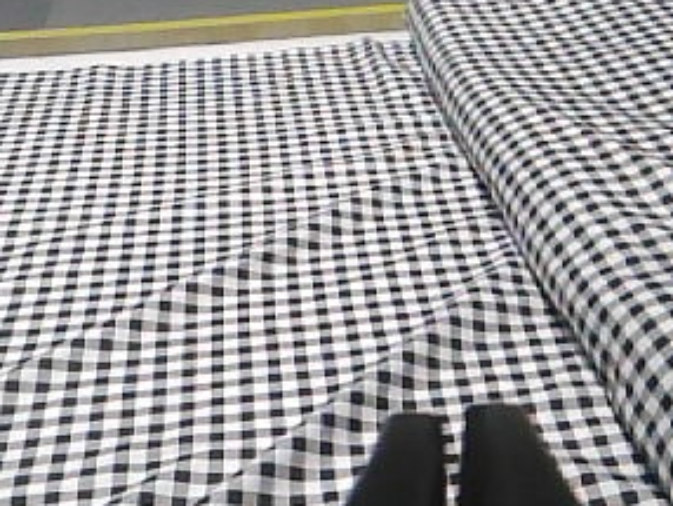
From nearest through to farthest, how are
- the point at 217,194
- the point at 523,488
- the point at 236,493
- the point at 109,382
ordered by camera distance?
the point at 523,488
the point at 236,493
the point at 109,382
the point at 217,194

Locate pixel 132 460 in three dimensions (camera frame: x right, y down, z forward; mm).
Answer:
(-134, 137, 806)

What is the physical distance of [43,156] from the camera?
1232 mm

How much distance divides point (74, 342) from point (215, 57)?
613mm

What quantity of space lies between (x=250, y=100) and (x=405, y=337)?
512 mm

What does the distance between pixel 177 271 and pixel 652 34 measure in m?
0.562

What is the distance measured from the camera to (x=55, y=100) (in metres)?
1.370

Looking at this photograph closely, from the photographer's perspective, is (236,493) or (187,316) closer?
(236,493)

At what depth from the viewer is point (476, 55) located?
1.221m

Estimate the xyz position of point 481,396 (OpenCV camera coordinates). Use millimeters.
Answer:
(104, 103, 834)

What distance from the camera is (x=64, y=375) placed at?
0.894 meters

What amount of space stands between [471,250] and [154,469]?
0.346 metres

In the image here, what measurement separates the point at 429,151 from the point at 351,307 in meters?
0.285

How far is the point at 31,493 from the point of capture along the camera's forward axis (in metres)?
0.785

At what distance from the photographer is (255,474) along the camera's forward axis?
0.772 m

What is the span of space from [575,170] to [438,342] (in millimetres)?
198

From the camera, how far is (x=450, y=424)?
11.1 centimetres

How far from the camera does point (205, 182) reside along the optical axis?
1.154m

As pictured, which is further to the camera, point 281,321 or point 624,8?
point 624,8

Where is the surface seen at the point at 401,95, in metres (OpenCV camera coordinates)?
(0.073, -0.178, 1.307)

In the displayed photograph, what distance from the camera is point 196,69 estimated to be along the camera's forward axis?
142.7 cm

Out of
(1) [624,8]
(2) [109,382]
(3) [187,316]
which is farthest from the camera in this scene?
(1) [624,8]

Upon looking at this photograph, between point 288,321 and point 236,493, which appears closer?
point 236,493
